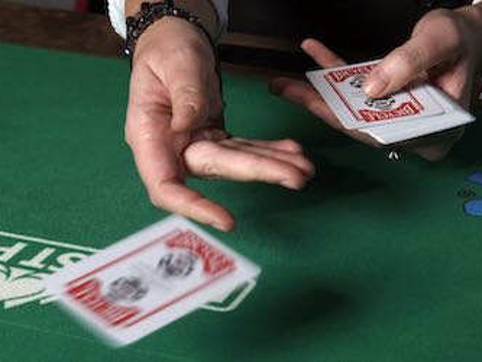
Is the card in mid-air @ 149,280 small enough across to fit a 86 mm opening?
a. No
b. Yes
b
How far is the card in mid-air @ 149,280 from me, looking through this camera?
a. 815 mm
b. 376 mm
a
